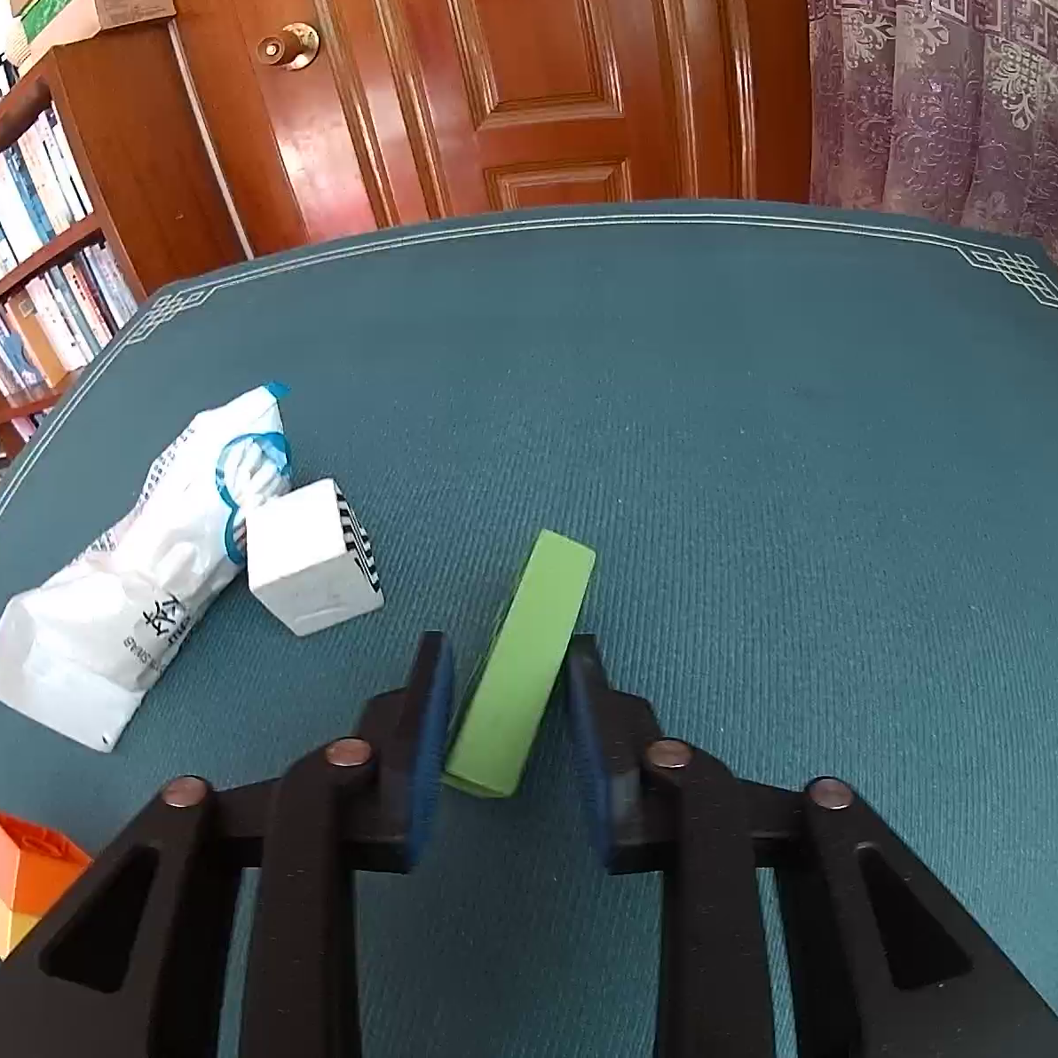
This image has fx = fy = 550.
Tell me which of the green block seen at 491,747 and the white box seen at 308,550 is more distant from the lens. the white box
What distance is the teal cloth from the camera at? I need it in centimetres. 14.4 cm
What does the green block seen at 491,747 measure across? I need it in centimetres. 1.5 cm
